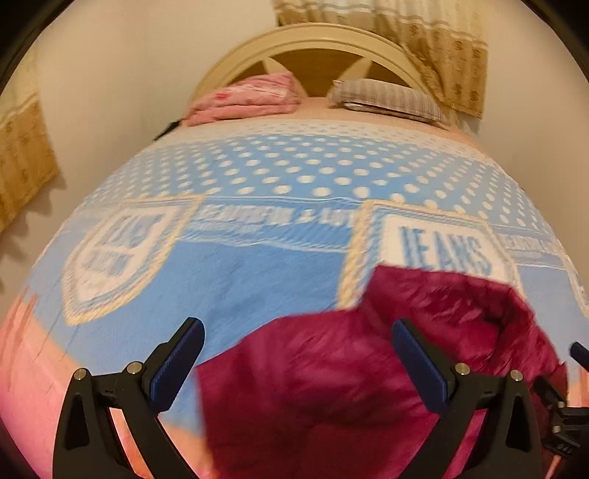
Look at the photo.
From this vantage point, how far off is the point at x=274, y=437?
0.127 m

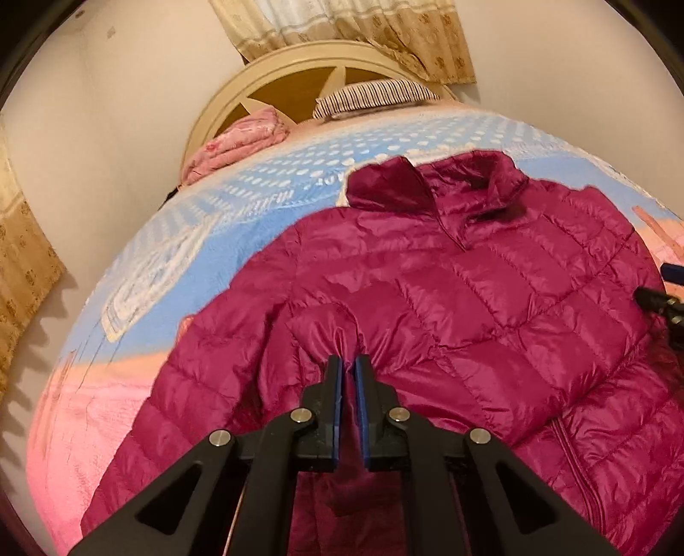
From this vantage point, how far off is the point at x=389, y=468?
0.062 m

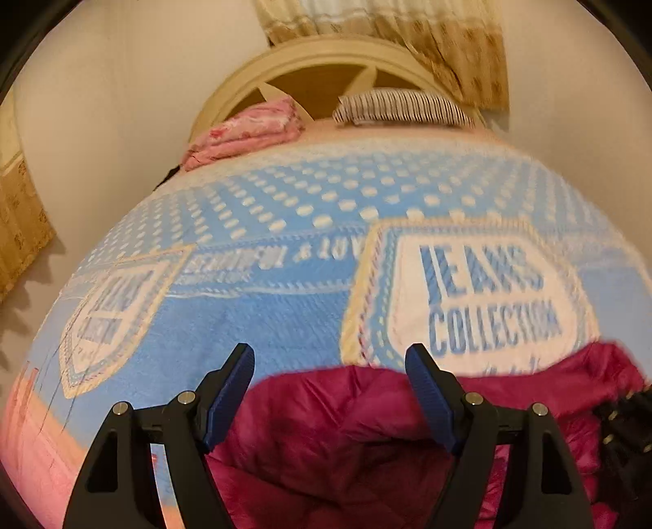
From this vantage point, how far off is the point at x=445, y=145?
0.633 m

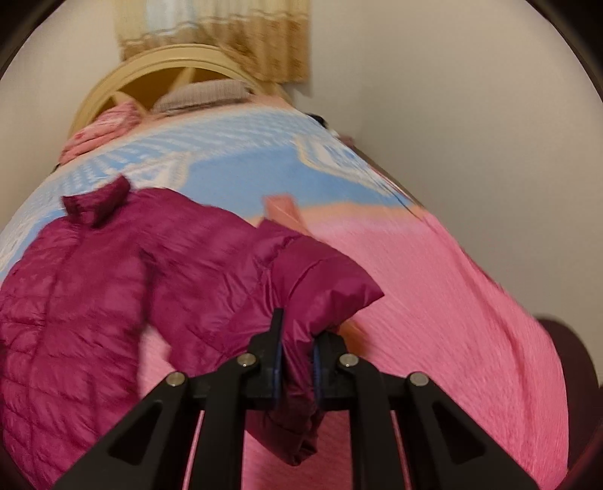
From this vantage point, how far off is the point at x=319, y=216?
0.315 m

